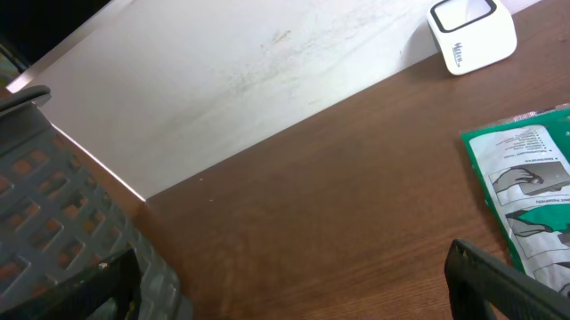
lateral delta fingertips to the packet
Right by 0.214m
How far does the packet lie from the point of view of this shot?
About 0.264m
